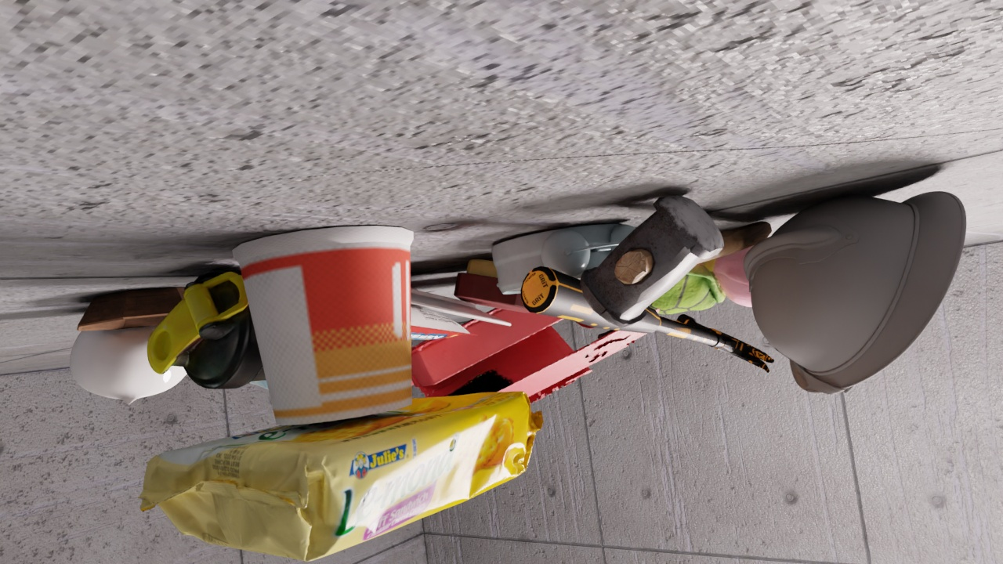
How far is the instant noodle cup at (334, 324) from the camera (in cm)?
50.8
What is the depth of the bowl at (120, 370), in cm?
74.6
